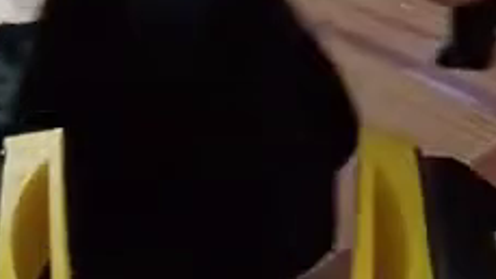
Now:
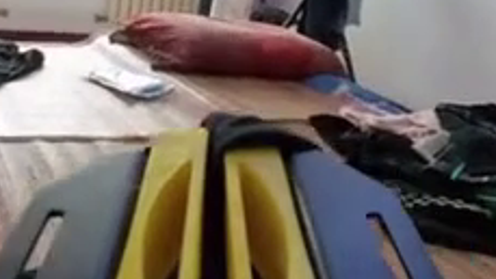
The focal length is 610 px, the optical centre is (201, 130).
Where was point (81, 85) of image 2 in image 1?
out of view
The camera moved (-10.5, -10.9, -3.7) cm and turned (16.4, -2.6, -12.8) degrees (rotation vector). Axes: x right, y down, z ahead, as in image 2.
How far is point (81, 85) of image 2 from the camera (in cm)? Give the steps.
Same point in image 1: out of view, so can't triangulate
Depth by eye ≈ 169.8 cm
